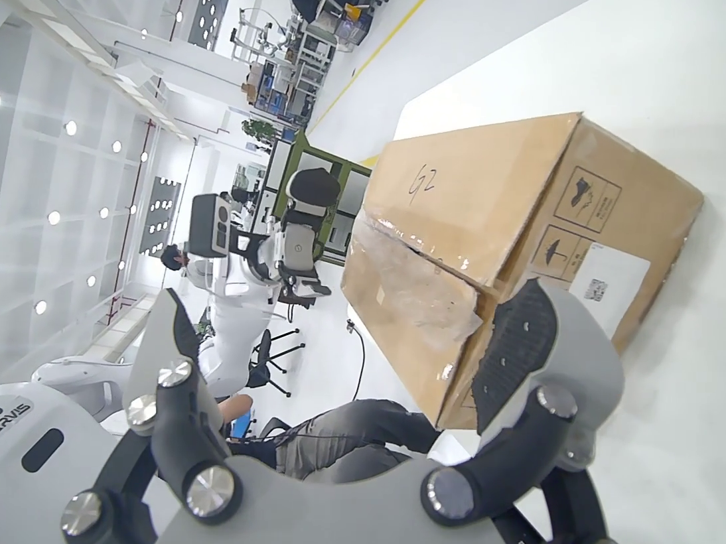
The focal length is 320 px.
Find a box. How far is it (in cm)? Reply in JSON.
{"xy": [555, 200], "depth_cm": 19.9}
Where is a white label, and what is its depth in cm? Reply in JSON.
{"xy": [608, 280], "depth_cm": 23.5}
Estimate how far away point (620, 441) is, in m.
0.260
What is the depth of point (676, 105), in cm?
26.4
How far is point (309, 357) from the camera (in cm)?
313.2
